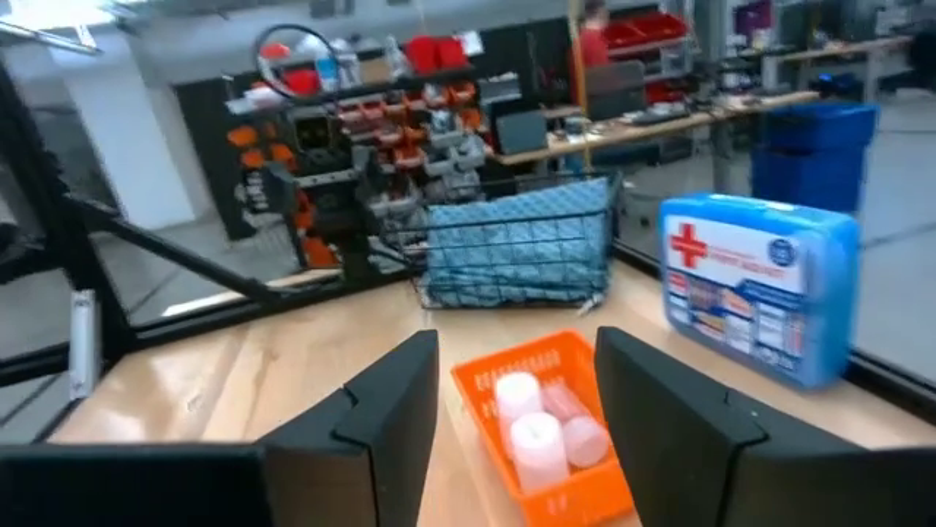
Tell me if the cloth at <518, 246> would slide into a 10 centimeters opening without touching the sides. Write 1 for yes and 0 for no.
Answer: 0
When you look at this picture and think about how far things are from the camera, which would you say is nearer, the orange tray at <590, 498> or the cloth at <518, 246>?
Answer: orange tray
